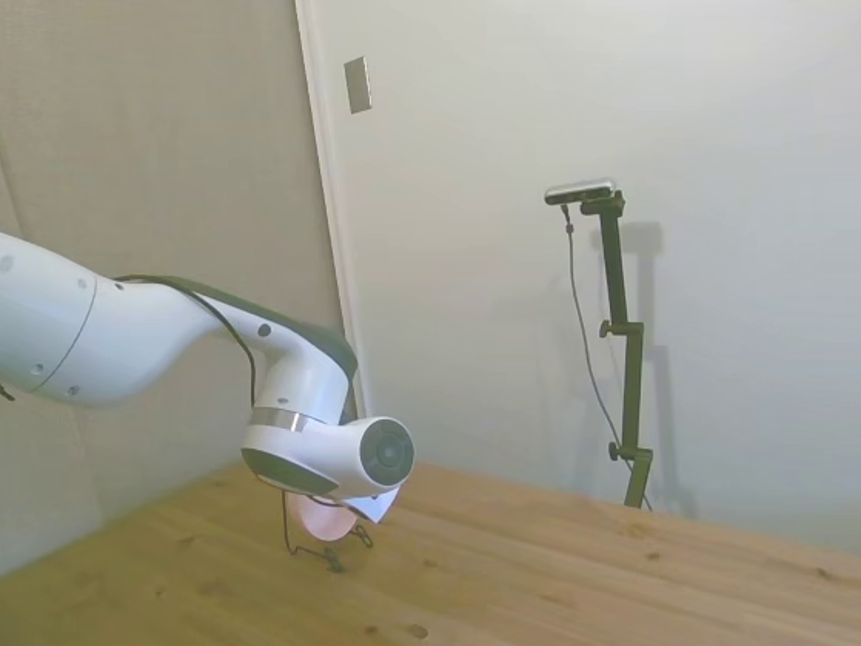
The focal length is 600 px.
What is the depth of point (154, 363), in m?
0.50
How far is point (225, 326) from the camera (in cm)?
58.0
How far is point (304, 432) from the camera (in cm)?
61.8
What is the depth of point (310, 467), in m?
0.62
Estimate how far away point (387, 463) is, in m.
0.62
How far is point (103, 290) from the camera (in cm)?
47.4
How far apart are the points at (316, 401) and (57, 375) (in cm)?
25.1
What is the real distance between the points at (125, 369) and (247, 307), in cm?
14.6
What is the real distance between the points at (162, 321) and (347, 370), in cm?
21.9
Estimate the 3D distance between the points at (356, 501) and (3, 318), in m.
0.44
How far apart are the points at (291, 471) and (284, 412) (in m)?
0.06
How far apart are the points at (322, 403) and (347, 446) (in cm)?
5.7
